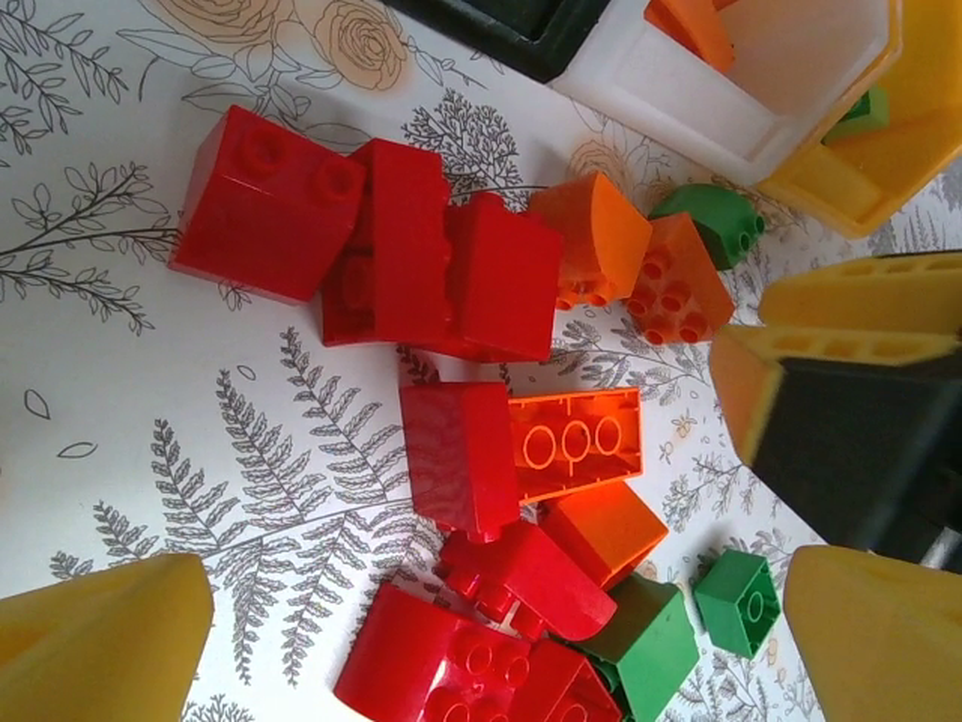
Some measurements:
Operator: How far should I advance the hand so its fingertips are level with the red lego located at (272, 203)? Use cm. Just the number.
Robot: 5.7
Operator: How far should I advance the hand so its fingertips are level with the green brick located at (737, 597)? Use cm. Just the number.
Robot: 10.9
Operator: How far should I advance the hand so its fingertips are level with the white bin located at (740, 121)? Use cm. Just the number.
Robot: 17.3
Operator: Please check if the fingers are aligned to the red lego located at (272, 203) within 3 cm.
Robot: no
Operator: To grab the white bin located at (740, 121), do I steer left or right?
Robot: right
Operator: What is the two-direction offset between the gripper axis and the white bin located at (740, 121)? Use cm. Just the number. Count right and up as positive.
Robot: (+9.5, +5.8)
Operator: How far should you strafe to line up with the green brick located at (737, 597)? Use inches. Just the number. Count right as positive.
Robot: +4.1
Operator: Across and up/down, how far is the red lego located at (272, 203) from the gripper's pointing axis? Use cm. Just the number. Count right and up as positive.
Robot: (-4.8, +4.8)
